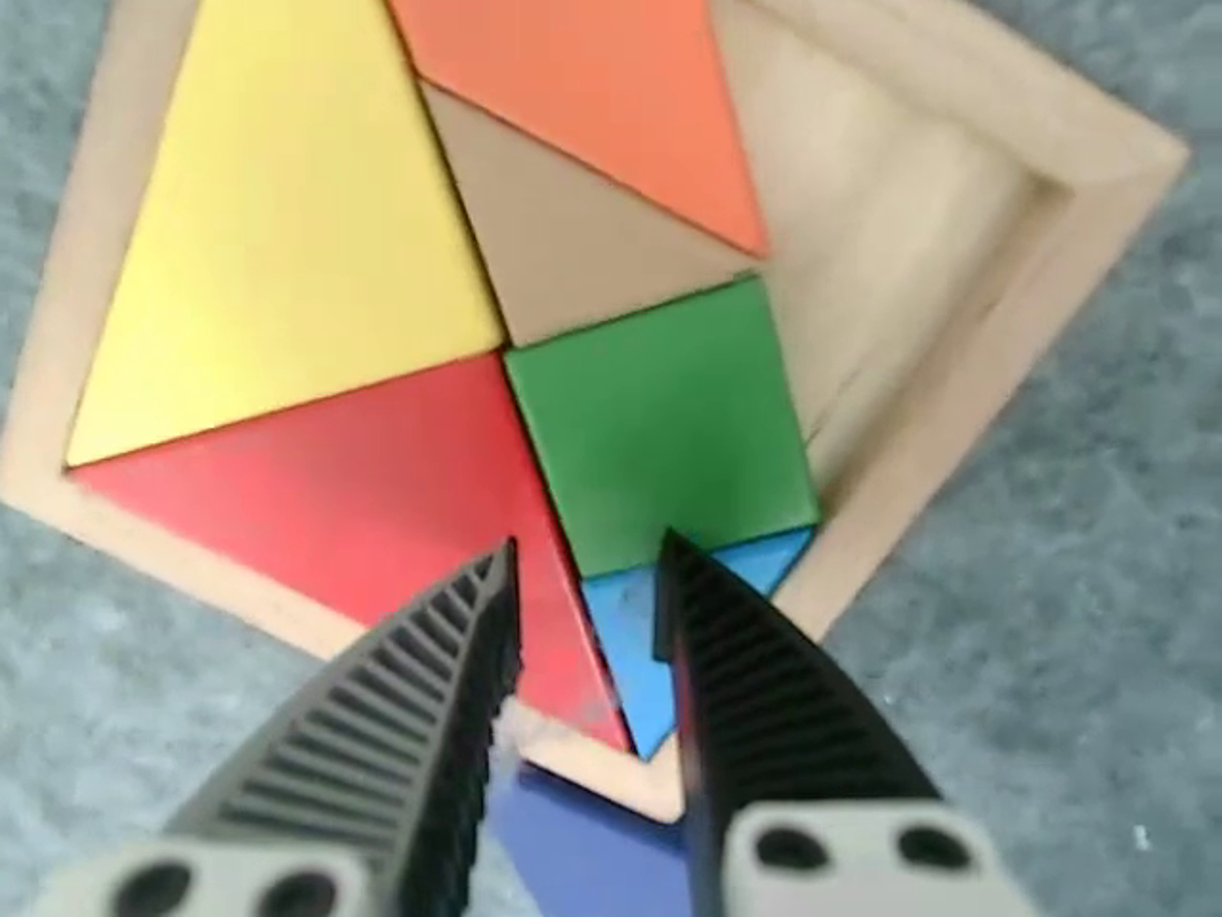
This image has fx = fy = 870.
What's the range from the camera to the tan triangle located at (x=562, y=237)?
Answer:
10 cm
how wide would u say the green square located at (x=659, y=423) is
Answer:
3 cm
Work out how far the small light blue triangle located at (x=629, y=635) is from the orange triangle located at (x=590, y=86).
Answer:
7 cm
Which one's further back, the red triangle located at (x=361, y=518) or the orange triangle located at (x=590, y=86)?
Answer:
the red triangle
